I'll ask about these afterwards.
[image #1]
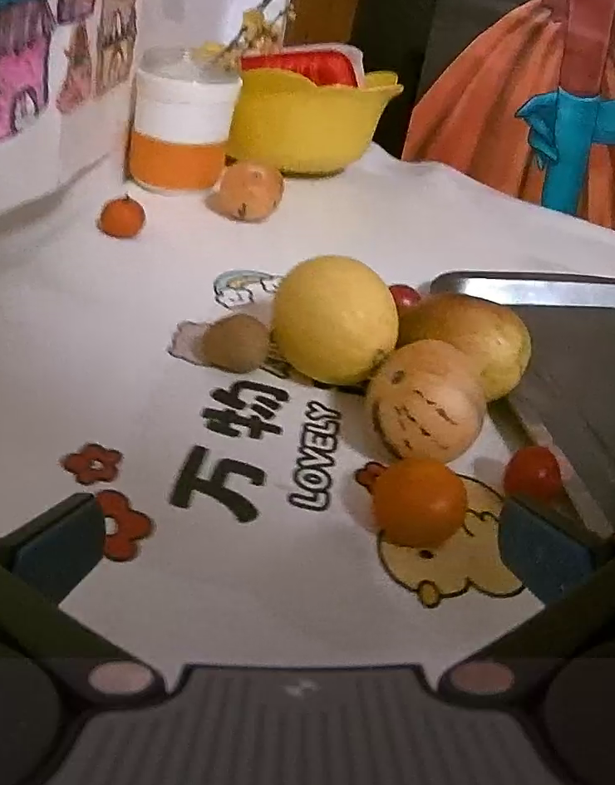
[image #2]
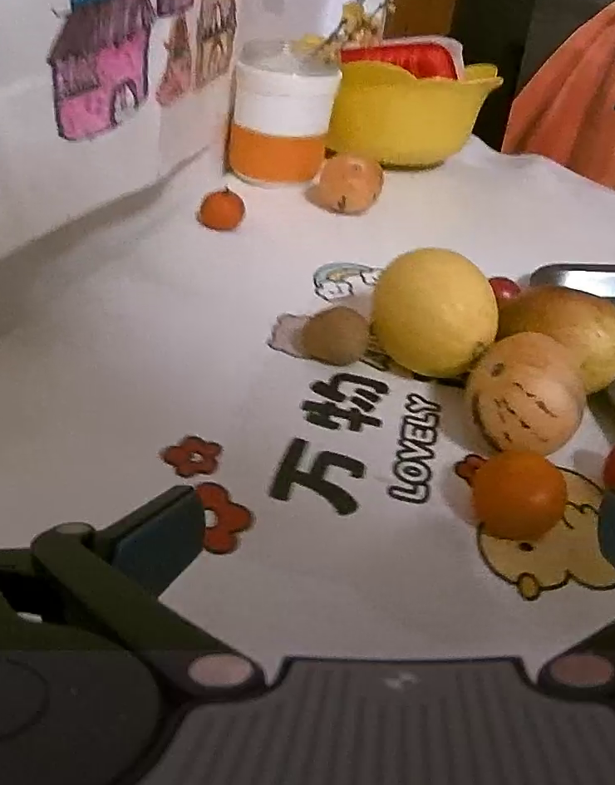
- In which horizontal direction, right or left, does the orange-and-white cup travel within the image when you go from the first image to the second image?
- Right
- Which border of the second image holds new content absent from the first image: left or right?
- Left
